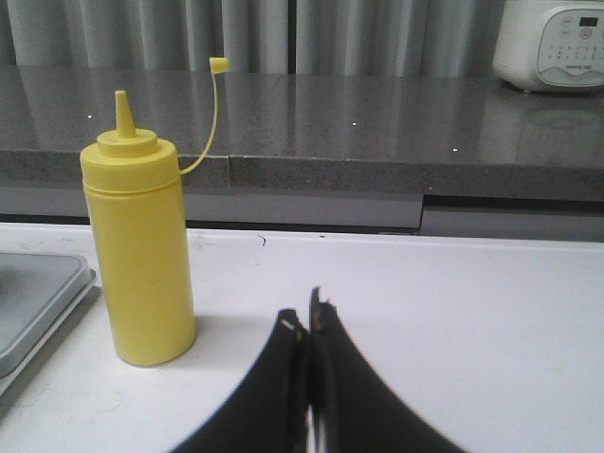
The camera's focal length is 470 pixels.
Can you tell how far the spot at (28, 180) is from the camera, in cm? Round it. Approximately 55 cm.
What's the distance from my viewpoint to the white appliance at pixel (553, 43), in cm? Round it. 77 cm, roughly.
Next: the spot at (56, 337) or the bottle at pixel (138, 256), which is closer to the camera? Pretty sure it's the bottle at pixel (138, 256).
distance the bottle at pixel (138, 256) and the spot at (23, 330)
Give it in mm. Just about 109 mm.
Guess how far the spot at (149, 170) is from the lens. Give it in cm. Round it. I'd estimate 30 cm.
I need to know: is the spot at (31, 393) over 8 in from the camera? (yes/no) Yes
